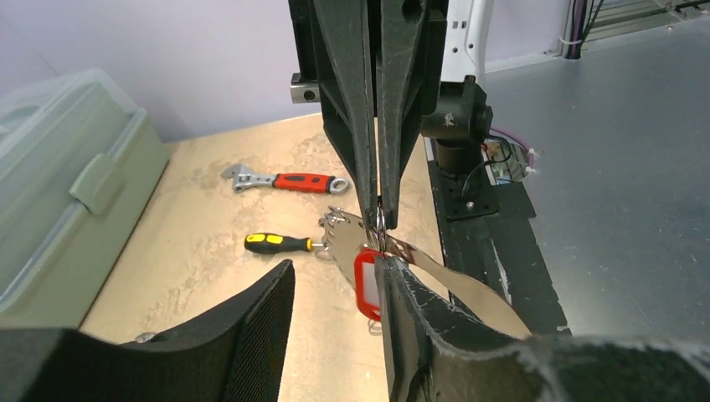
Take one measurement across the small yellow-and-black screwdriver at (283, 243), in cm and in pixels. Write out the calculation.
True size ≈ 10.4 cm
Edge pixels: (244, 243), (317, 243)
Apparent size = 317 − 244 = 73 px
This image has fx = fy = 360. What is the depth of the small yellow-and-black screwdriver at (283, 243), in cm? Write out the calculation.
Depth = focal length × true size ÷ apparent size = 360 × 10.4 ÷ 73 = 51.3 cm
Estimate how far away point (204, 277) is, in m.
0.524
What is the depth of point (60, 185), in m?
0.514
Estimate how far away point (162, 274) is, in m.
0.547
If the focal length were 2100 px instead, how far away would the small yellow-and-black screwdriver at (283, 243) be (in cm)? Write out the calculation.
Depth = focal length × true size ÷ apparent size = 2100 × 10.4 ÷ 73 = 299.2 cm
